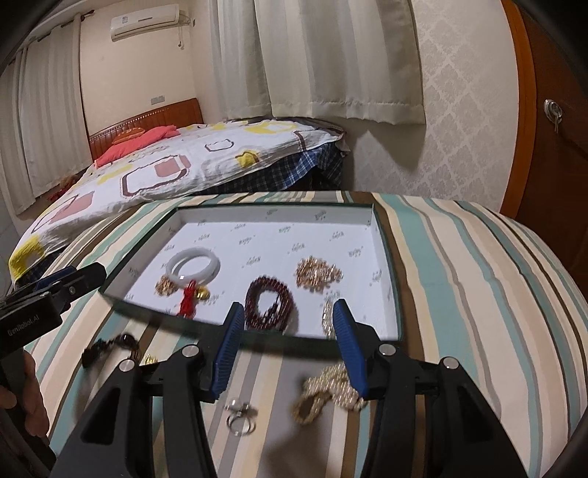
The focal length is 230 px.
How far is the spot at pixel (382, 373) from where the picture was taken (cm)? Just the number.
6.7
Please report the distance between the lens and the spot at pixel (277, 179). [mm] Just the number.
843
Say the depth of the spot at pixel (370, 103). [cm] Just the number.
65.0
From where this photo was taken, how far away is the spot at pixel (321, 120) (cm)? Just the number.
94.7
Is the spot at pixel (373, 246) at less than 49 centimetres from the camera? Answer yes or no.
yes
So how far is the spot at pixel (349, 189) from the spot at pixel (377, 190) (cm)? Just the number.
17.2
